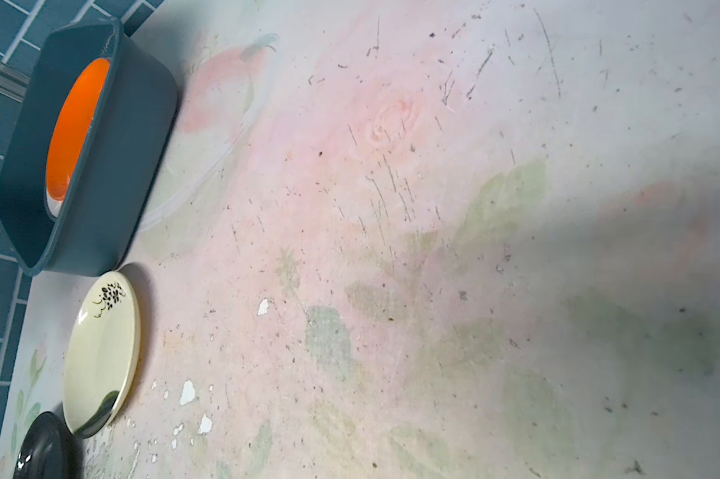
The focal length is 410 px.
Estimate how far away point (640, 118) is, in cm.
16.6
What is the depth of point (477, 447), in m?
0.181
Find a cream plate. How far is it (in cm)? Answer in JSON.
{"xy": [107, 328], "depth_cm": 42.9}
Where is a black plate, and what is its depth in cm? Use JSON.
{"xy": [42, 477], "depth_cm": 44.1}
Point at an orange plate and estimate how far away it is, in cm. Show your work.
Pixel: (79, 108)
Edge pixels: (48, 195), (96, 59)
Size in the image = sqrt((96 - 48)^2 + (195 - 59)^2) = 144 px
Actual size: about 15.2 cm
Depth = focal length * actual size / size in the image = 410 * 15.2 / 144 = 43.3 cm
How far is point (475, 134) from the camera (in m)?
0.211
